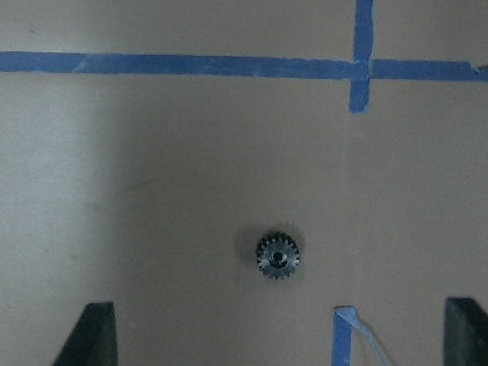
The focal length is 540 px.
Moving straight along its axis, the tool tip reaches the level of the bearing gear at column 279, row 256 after 0.111 metres.
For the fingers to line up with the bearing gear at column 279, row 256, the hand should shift 0.010 metres right.
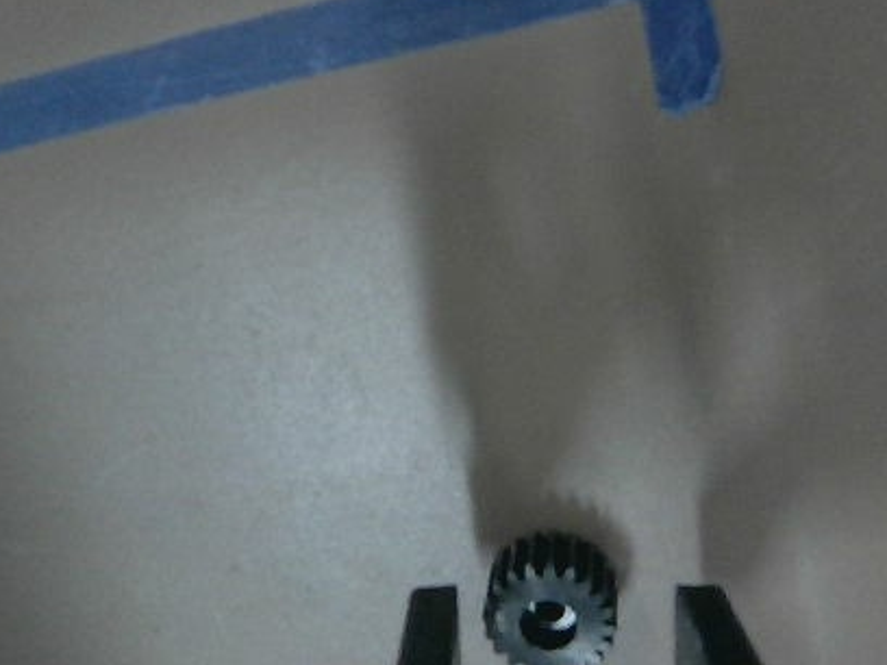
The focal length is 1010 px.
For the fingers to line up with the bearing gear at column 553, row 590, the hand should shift 0.002 metres left.
